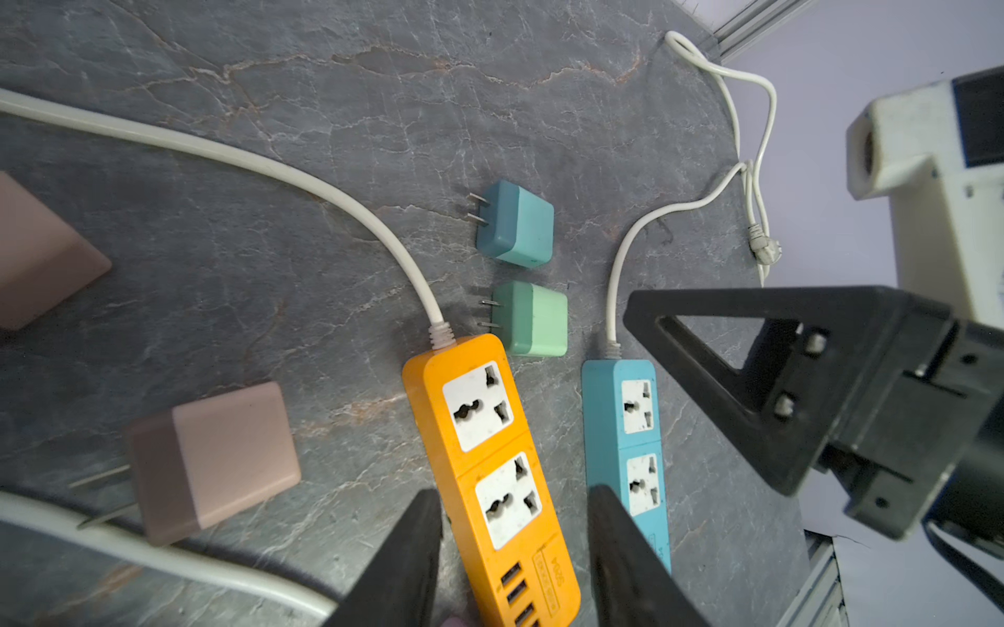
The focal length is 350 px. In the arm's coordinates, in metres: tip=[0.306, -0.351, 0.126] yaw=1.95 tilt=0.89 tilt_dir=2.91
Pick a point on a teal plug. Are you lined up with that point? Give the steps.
Teal plug: pixel (516, 225)
Spot straight below the gripper: (381, 456)
Offset right in the picture: about 0.064 m
Offset up in the picture: about 0.124 m
Picture right, in the arm's axes = (cos(yaw), sin(yaw)) = (cos(1.95), sin(1.95)) = (-0.370, 0.929)
Picture up, in the arm's axes = (-sin(yaw), cos(yaw)) = (-0.929, -0.370)
Move = offset right * picture right + offset up * picture up = 0.064 * (-0.370, 0.929) + 0.124 * (-0.929, -0.370) = (-0.139, 0.014) m
New position = tip + move = (0.306, -0.351) + (-0.139, 0.014) = (0.167, -0.337) m
Length of the move = sqrt((-0.139)^2 + 0.014^2) = 0.140 m
Lined up (within 0.02 m)? 0.140 >= 0.02, so no
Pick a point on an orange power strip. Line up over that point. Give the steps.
Orange power strip: pixel (489, 451)
Spot straight below the gripper: (381, 456)
Offset right in the picture: about 0.045 m
Offset up in the picture: about 0.002 m
Picture right, in the arm's axes = (cos(yaw), sin(yaw)) = (cos(1.95), sin(1.95)) = (-0.370, 0.929)
Picture up, in the arm's axes = (-sin(yaw), cos(yaw)) = (-0.929, -0.370)
Move = offset right * picture right + offset up * picture up = 0.045 * (-0.370, 0.929) + 0.002 * (-0.929, -0.370) = (-0.019, 0.041) m
New position = tip + move = (0.306, -0.351) + (-0.019, 0.041) = (0.287, -0.310) m
Length of the move = sqrt((-0.019)^2 + 0.041^2) = 0.045 m
Lined up to begin with (within 0.02 m)? 0.045 >= 0.02, so no
